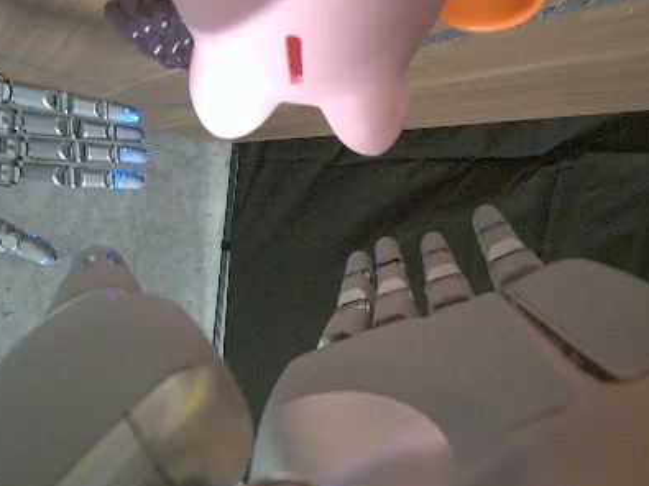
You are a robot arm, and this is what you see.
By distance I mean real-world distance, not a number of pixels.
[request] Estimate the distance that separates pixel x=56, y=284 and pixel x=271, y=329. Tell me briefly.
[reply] Straight-line distance, pixel x=56, y=284 to pixel x=271, y=329: 18.5 inches.
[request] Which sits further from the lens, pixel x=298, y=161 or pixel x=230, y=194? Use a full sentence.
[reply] Of the pair pixel x=230, y=194 and pixel x=298, y=161, the one farther out is pixel x=230, y=194.
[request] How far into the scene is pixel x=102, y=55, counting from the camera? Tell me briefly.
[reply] Pixel x=102, y=55 lies at roughly 18.7 inches from the camera.
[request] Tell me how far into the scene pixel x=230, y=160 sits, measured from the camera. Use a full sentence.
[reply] Seen from the camera, pixel x=230, y=160 lies at a depth of 41.7 inches.
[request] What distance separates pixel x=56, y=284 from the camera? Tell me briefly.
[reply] Looking through the camera, pixel x=56, y=284 is about 31.7 inches away.
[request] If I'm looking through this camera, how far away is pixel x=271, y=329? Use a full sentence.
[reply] As far as I can tell, pixel x=271, y=329 is 35.6 inches from the camera.
